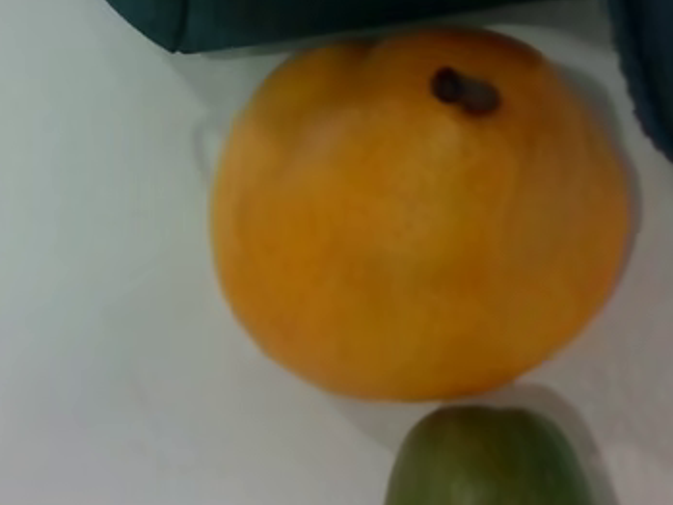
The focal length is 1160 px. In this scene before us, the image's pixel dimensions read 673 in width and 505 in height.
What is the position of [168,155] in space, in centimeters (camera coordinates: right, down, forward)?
(-3.4, -2.0, 23.4)

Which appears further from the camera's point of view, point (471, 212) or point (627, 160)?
point (627, 160)

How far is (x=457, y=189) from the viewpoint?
181 millimetres

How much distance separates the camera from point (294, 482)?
0.223 meters

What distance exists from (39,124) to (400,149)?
0.294 feet

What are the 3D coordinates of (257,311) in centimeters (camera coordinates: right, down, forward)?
(-1.4, 1.0, 20.5)

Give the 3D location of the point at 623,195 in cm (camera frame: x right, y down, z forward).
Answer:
(5.0, -1.0, 20.9)

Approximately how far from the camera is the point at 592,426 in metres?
0.225

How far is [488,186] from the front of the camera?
0.182m

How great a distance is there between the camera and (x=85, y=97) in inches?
9.29

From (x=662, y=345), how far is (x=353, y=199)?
2.98 inches

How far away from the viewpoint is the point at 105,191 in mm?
233

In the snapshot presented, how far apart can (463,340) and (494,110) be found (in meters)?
0.040

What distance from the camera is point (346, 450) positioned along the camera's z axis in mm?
224

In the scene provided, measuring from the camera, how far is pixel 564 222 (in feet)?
0.637

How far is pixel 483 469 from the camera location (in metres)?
0.198

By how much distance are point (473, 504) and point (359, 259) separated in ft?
0.145

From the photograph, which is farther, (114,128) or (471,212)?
(114,128)

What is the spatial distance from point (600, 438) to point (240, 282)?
0.074 metres

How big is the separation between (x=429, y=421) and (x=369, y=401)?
1.8cm
